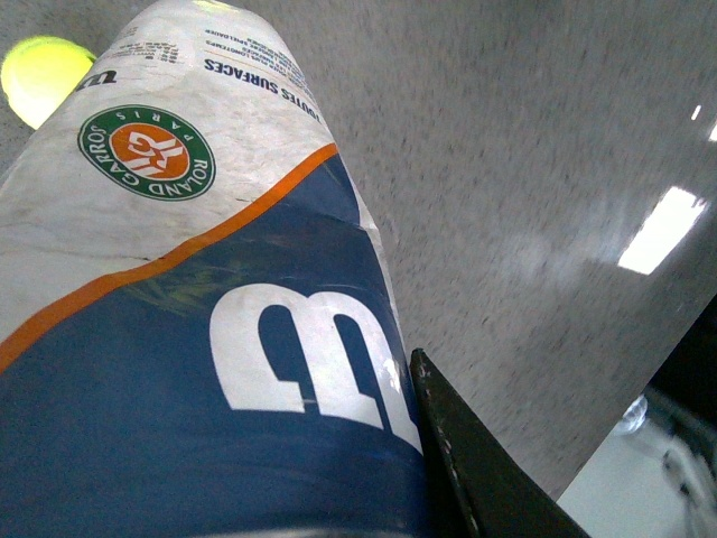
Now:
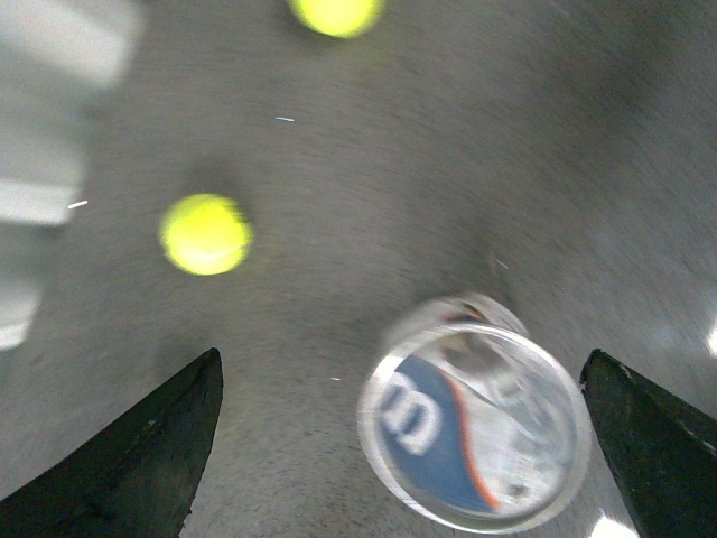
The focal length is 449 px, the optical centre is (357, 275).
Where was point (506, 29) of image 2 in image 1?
out of view
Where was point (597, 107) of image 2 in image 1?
out of view
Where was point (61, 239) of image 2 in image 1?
out of view
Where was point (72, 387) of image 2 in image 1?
out of view
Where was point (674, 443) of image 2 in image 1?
on the gripper
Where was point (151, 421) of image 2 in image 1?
on the gripper
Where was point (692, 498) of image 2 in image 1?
on the gripper
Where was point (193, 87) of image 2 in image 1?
out of view
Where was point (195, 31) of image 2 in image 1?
out of view
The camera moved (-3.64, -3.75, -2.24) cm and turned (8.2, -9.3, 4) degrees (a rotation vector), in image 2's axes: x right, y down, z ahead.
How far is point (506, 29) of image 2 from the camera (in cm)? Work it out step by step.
Same point in image 1: out of view, so can't triangulate
Depth ≈ 35.0 cm
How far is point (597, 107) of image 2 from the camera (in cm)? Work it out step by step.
Same point in image 1: out of view, so can't triangulate
Depth ≈ 33.2 cm
